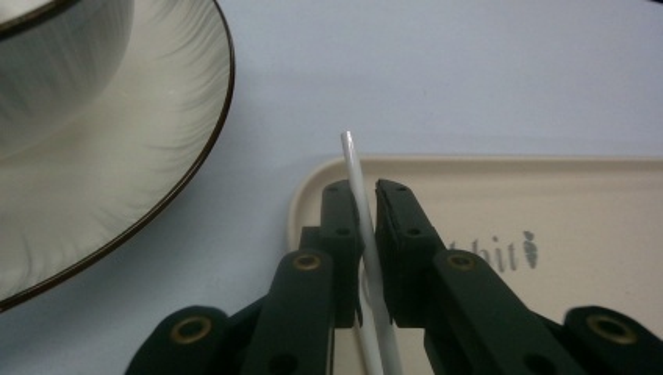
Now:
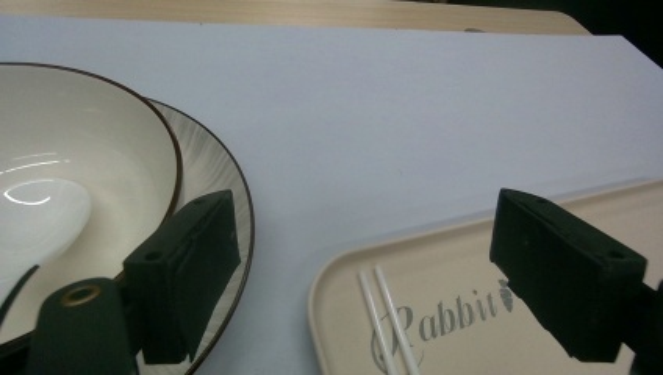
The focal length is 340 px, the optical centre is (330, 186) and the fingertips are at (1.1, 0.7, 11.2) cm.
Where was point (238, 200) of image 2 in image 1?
[217, 61]
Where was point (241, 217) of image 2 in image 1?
[217, 81]
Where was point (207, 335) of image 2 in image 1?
[139, 211]
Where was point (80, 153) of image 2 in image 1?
out of view
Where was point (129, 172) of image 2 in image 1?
out of view
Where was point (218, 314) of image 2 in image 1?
[157, 191]
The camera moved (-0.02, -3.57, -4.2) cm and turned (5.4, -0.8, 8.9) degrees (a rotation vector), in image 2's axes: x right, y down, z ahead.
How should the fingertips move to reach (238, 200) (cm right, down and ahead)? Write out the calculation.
In image 1: (217, 61)
Lens distortion: small
With the camera's turn undone = (217, 61) rotated by (-5.4, 0.8, -8.9) degrees = (210, 114)
Parallax in y = 114 − 200 = -86 px
Pixels from centre = 114 − 186 = -72 px
Depth = (focal length × move down − pixels from centre × move ahead) / parallax = (340 × (-3.57) − (-72) × (-4.2)) / (-86) = (-1213.8 − 302.4) / (-86) = -1516.2 / (-86) = 17.6 cm
Right of the camera = (x − centre x) × depth / focal length = (238 − 330) × 17.6 / 340 = -4.8 cm
Down from the camera = (y − centre y) × depth / focal length = (200 − 186) × 17.6 / 340 = 0.7 cm
From the fingertips = (right, down, depth) − fingertips = (-4.8, 0.7, 17.6) − (1.1, 0.7, 11.2) = (-5.9, 0.0, 6.4) cm
Would closing now pinch that exact spot? no
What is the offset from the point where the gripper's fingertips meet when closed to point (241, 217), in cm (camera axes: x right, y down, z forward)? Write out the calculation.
In image 1: (217, 81)
Lens distortion: small
With the camera's turn undone = (217, 81) rotated by (-5.4, 0.8, -8.9) degrees = (213, 133)
Parallax in y = 133 − 217 = -84 px
Pixels from centre = 133 − 186 = -53 px
Depth = (focal length × move down − pixels from centre × move ahead) / parallax = (340 × (-3.57) − (-53) × (-4.2)) / (-84) = (-1213.8 − 222.6) / (-84) = -1436.4 / (-84) = 17.1 cm
Right of the camera = (x − centre x) × depth / focal length = (241 − 330) × 17.1 / 340 = -4.5 cm
Down from the camera = (y − centre y) × depth / focal length = (217 − 186) × 17.1 / 340 = 1.6 cm
From the fingertips = (right, down, depth) − fingertips = (-4.5, 1.6, 17.1) − (1.1, 0.7, 11.2) = (-5.6, 0.9, 5.9) cm
Would closing now pinch that exact spot? no
